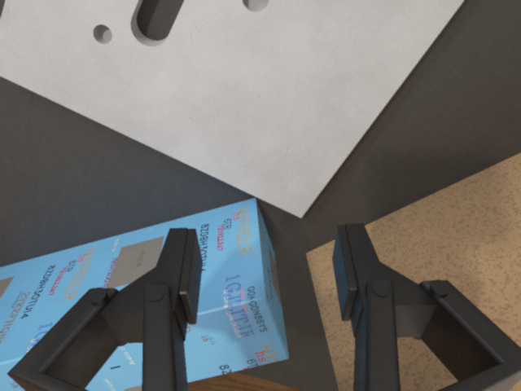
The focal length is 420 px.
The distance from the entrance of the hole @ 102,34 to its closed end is 0.3 in.
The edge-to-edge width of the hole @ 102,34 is 0.4 in.
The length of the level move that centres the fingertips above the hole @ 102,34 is 3.3 in.
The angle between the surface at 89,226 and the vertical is 90°.
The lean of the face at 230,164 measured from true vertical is 90°.
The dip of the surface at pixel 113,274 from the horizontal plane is 90°.
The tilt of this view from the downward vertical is 31°.
